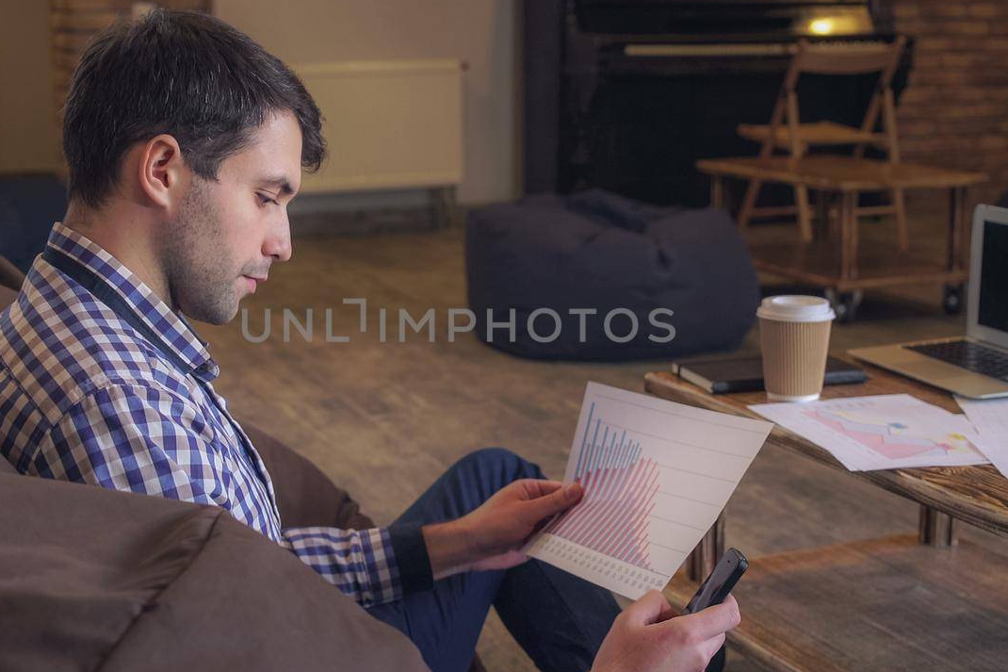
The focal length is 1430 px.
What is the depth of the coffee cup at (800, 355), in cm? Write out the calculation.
Edges: (795, 294), (795, 401)
Real span ~ 13.8 cm
Span in pixels = 401 - 294 = 107 px
Depth = focal length * real span / span in pixels = 1430 * 13.8 / 107 = 184.4 cm
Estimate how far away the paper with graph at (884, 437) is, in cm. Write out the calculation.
Edges: (750, 407), (988, 461)
Real span ~ 29.5 cm
Span in pixels = sqrt((988 - 750)**2 + (461 - 407)**2) = 244 px
Depth = focal length * real span / span in pixels = 1430 * 29.5 / 244 = 172.9 cm
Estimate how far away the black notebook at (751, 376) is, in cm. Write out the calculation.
Edges: (679, 378), (855, 365)
Real span ~ 24.2 cm
Span in pixels = sqrt((855 - 679)**2 + (378 - 365)**2) = 176 px
Depth = focal length * real span / span in pixels = 1430 * 24.2 / 176 = 196.6 cm
